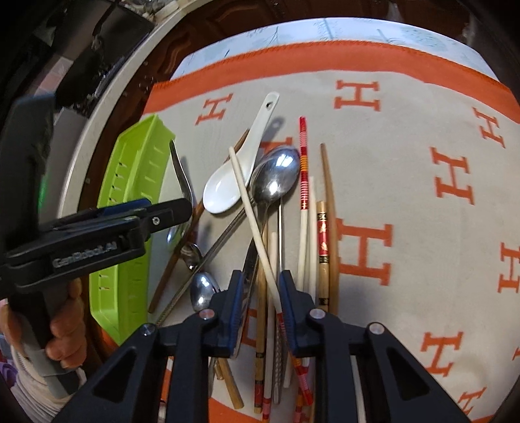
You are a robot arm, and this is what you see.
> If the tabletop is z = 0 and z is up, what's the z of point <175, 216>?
Its height is 5.3 centimetres.
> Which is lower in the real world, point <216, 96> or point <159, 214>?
It's point <216, 96>.
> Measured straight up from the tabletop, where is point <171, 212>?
It's 5.7 centimetres up.
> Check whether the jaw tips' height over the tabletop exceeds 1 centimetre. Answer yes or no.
yes
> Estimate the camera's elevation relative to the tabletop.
The camera is at 15.1 centimetres.
